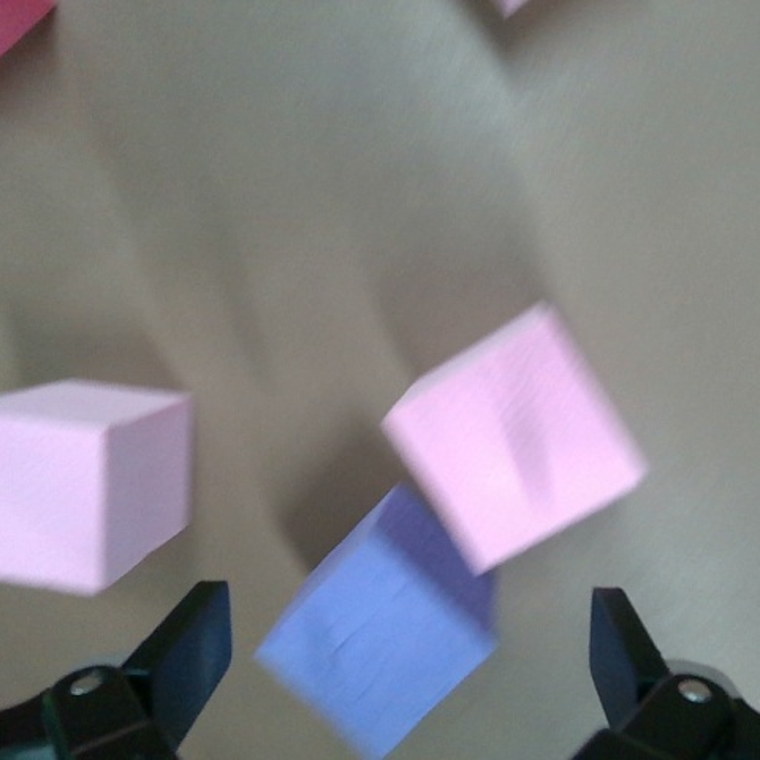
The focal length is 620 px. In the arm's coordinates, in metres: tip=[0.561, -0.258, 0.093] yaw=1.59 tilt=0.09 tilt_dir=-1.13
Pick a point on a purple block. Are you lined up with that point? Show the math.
Purple block: pixel (387, 626)
Where the gripper would land: (445, 502)
Offset right in the image ≈ -0.014 m
Offset up in the image ≈ -0.023 m
Image right, in the arm's axes = (cos(yaw), sin(yaw)) = (cos(1.59), sin(1.59)) = (-0.019, 1.000)
Image up, in the arm's axes = (-sin(yaw), cos(yaw)) = (-1.000, -0.019)
Move = offset right × image right + offset up × image up = -0.014 × (-0.019, 1.000) + (-0.023) × (-1.000, -0.019) = (0.023, -0.014) m
New position = tip + move = (0.561, -0.258) + (0.023, -0.014) = (0.584, -0.272) m
Distance to move = √(0.023² + (-0.014)²) = 0.027 m
Lined up (within 0.02 m)? 0.027 ≥ 0.02, so no
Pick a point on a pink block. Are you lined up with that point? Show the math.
Pink block: pixel (70, 471)
Where the gripper would land: (445, 502)
Offset right in the image ≈ -0.122 m
Offset up in the image ≈ 0.030 m
Image right, in the arm's axes = (cos(yaw), sin(yaw)) = (cos(1.59), sin(1.59)) = (-0.019, 1.000)
Image up, in the arm's axes = (-sin(yaw), cos(yaw)) = (-1.000, -0.019)
Move = offset right × image right + offset up × image up = -0.122 × (-0.019, 1.000) + 0.030 × (-1.000, -0.019) = (-0.028, -0.123) m
New position = tip + move = (0.561, -0.258) + (-0.028, -0.123) = (0.533, -0.381) m
Distance to move = √((-0.028)² + (-0.123)²) = 0.126 m
Lined up (within 0.02 m)? 0.126 ≥ 0.02, so no
